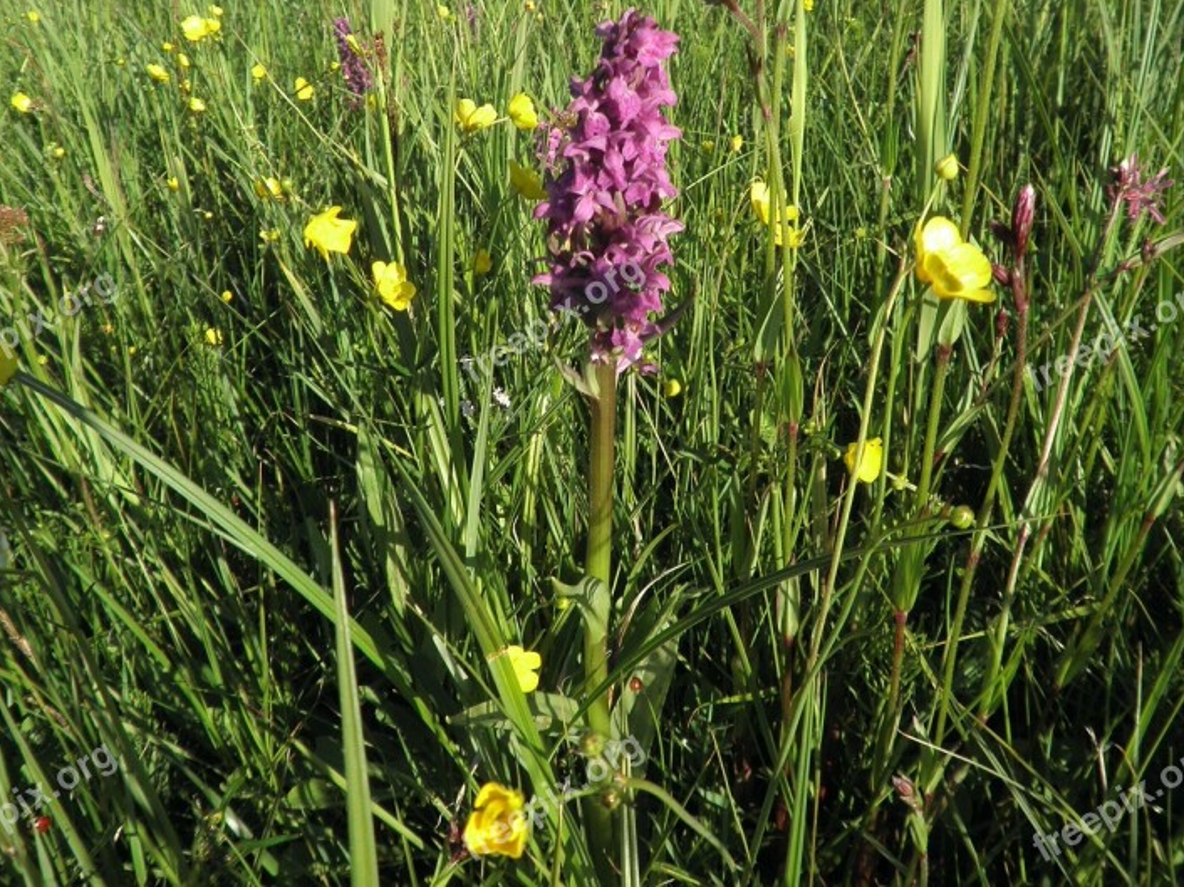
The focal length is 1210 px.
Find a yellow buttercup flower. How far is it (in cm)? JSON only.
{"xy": [951, 262], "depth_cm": 28.5}
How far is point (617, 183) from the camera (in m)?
0.326
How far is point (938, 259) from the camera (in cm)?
28.5
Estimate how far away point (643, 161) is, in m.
0.326
